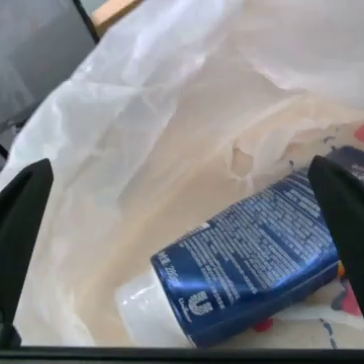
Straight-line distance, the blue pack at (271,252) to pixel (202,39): 14cm.
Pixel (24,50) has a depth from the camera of 50cm.
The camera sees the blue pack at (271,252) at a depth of 19cm.
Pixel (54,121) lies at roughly 18cm from the camera.
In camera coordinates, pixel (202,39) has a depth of 21cm.
